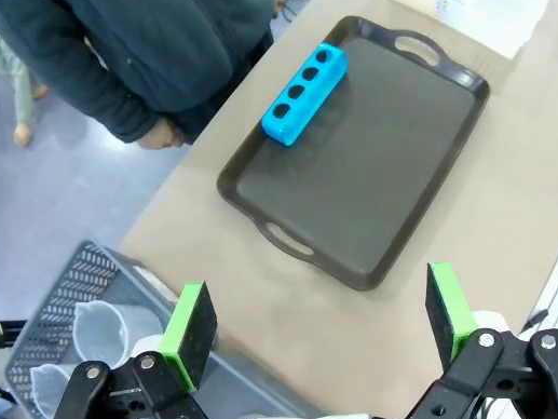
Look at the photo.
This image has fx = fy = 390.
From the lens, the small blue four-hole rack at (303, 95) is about 0.576 meters away.
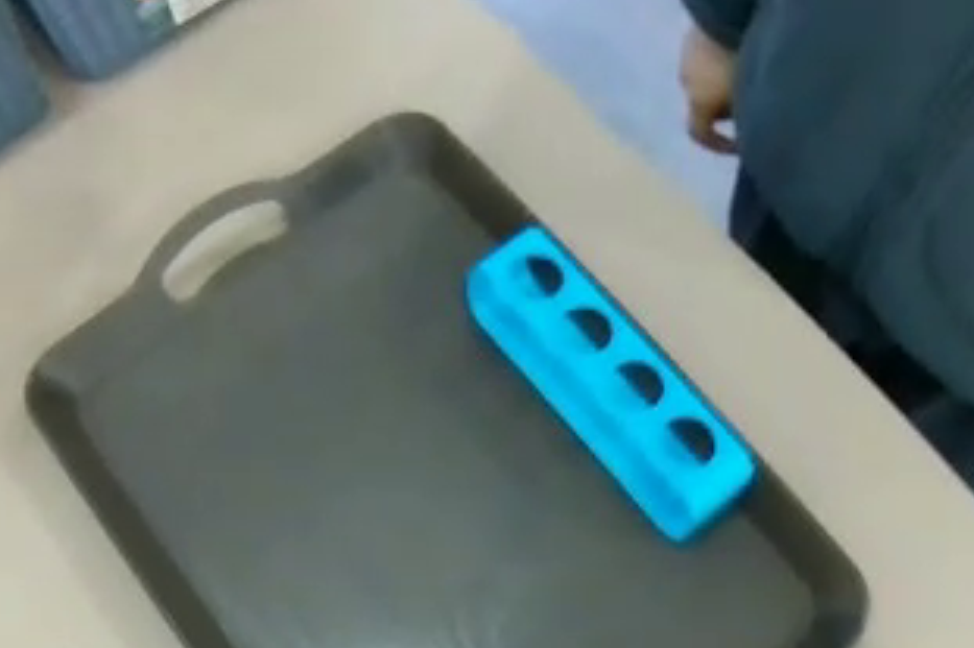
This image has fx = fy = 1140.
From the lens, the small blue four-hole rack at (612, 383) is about 0.554 meters away.
